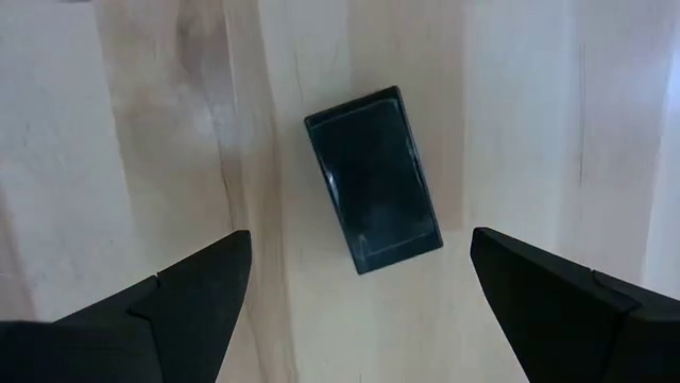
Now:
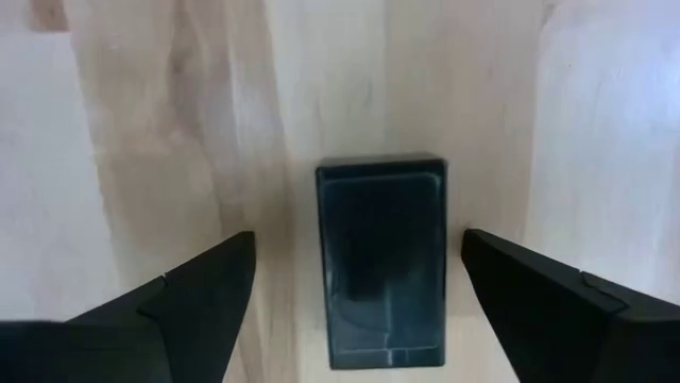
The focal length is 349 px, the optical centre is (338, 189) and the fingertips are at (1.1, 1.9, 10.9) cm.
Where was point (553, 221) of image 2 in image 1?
[484, 132]
